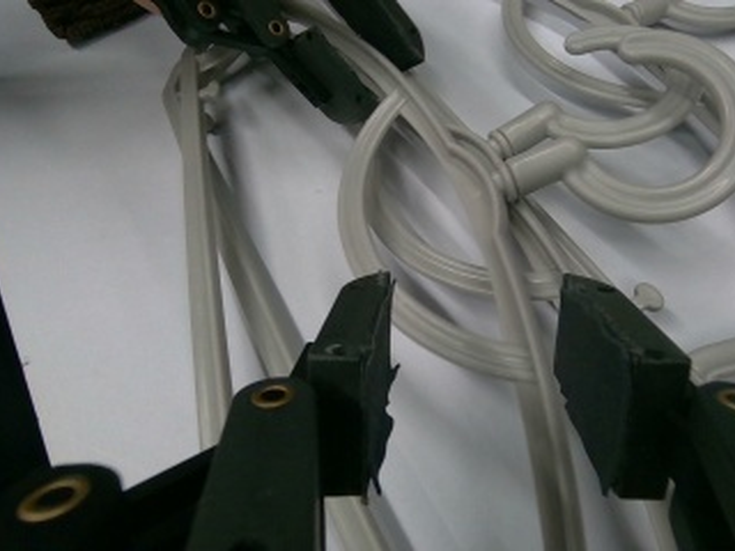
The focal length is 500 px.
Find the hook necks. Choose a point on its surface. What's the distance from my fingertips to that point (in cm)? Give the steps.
Where the fingertips would meet: at (465, 304), depth: about 11.2 cm
Hook necks: at (536, 150), depth: about 17.4 cm
Ahead = object depth - fingertip depth = 17.4 - 11.2 = 6.2 cm
Right of the fingertips: about 2.9 cm
Down from the fingertips: about -5.0 cm
Total distance = sqrt(ahead^2 + right^2 + down^2) = sqrt(6.2^2 + 2.9^2 + (-5.0)^2) = 8.5 cm
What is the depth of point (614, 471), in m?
0.075
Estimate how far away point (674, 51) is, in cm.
17.9
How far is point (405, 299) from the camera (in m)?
0.169
